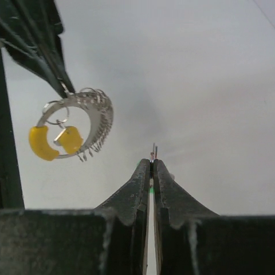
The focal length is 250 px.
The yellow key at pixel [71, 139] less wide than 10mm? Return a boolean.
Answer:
False
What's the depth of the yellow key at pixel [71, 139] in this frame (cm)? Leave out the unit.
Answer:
24.9
